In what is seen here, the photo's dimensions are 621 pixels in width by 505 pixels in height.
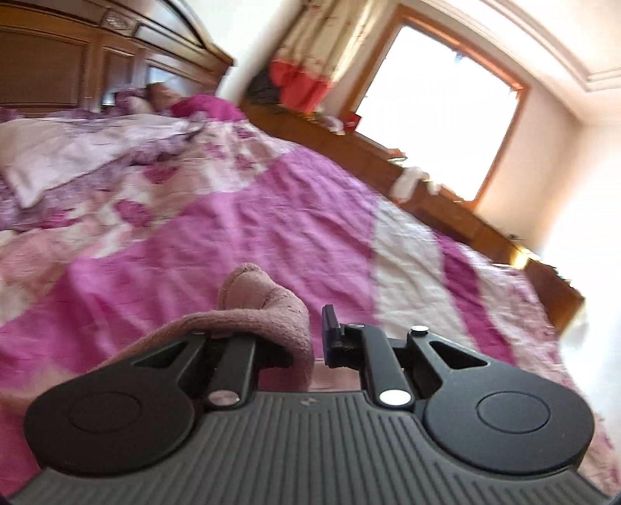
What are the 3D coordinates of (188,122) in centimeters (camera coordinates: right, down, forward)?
(-38.1, -38.1, 79.6)

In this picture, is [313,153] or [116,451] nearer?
[116,451]

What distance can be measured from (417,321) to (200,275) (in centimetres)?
45.1

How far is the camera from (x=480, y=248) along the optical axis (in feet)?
7.22

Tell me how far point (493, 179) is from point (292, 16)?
245.6cm

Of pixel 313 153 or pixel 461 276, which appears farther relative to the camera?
pixel 313 153

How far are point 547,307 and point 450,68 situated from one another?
238.9 cm

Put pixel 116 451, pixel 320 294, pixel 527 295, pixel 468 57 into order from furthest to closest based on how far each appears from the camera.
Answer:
1. pixel 468 57
2. pixel 527 295
3. pixel 320 294
4. pixel 116 451

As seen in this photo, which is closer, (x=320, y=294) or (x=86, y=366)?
(x=86, y=366)

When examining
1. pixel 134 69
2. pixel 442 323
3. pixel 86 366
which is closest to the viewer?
pixel 86 366

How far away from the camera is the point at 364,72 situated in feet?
7.72

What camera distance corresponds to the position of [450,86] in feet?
7.62

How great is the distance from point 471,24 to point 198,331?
3.20 meters

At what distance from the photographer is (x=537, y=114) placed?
2105 mm

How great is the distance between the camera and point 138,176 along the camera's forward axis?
556 mm

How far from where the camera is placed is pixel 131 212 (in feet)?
1.42

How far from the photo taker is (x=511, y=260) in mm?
2031

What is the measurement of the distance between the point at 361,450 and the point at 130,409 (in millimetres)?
51

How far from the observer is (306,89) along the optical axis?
2.14 meters

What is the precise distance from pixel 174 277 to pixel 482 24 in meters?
3.10

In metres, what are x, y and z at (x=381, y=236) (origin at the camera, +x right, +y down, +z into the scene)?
(0.235, -0.026, 0.945)

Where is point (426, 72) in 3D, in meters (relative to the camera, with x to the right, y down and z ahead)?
(1.136, -1.695, 2.332)

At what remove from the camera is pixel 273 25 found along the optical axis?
1.86 meters
